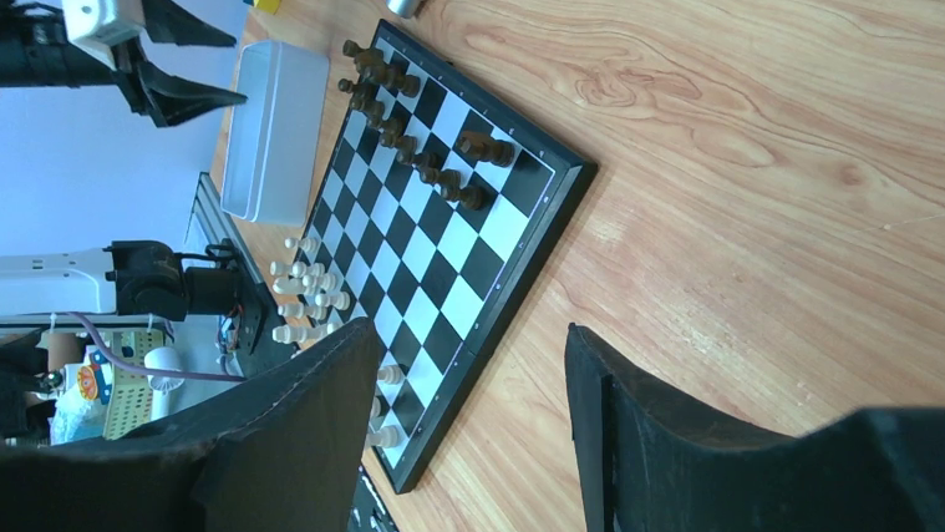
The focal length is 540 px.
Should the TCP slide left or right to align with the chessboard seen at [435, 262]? left
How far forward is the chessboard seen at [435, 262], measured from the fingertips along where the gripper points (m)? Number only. 0.168
